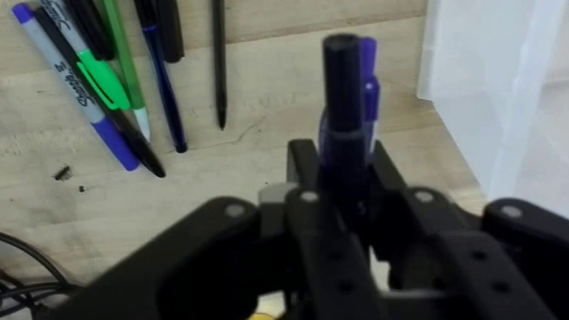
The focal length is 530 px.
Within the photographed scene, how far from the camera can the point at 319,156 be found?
0.152 m

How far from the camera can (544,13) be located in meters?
0.219

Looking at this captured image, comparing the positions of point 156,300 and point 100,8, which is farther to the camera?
point 100,8

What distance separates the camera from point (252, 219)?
118 mm

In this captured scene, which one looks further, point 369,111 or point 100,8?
point 100,8

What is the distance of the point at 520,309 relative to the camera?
0.288 feet

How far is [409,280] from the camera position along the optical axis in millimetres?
128

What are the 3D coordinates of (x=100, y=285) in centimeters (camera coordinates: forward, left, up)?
(9.5, 3.3, -2.3)

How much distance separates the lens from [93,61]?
31.5cm

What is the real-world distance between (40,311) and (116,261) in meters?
0.082

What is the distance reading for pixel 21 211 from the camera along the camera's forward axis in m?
0.402

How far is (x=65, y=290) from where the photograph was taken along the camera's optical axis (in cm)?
45.6

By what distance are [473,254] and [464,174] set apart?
0.352 metres

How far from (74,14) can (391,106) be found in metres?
0.222

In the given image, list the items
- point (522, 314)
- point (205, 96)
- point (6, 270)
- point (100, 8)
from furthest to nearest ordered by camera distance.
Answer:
point (6, 270) > point (205, 96) > point (100, 8) > point (522, 314)

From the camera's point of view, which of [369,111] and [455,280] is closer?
[455,280]

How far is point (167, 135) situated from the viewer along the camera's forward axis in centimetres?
37.3

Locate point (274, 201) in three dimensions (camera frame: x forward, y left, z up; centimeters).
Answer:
(13.8, 0.3, -1.1)

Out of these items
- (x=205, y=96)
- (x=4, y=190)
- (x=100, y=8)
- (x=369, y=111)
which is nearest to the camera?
(x=369, y=111)

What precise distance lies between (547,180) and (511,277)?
15.50 inches

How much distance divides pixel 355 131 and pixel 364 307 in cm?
5.4

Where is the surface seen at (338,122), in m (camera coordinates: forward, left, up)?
(0.130, -0.013, 0.009)

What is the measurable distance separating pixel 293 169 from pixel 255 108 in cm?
21.6
